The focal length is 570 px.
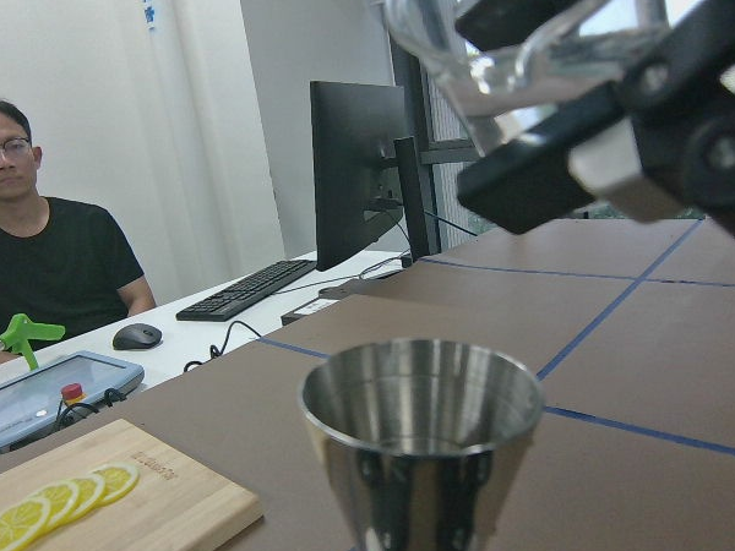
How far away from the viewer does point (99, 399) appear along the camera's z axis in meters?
0.889

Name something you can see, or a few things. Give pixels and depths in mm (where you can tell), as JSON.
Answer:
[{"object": "seated person", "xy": [45, 262], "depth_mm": 1515}, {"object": "jigger", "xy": [419, 446]}, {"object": "cup", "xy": [493, 49]}]

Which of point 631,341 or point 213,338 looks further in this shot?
point 213,338

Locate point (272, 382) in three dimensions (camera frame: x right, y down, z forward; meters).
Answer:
(-0.110, 0.125, 0.663)

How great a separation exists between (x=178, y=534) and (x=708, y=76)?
419 mm

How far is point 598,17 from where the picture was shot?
11.4cm

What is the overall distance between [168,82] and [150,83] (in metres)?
0.148

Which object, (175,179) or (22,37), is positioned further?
(175,179)

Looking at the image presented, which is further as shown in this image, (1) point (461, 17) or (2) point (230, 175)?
(2) point (230, 175)

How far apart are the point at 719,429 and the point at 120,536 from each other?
1.532ft

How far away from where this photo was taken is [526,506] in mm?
402

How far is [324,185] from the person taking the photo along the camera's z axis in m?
0.959

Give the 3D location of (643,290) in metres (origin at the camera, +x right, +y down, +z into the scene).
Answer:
(0.382, 0.021, 0.785)

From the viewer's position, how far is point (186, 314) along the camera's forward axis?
1295mm

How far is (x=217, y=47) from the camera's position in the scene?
2371 mm

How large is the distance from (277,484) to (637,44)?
439mm

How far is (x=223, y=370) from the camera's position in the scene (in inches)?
28.14

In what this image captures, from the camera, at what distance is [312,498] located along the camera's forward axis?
1.459ft
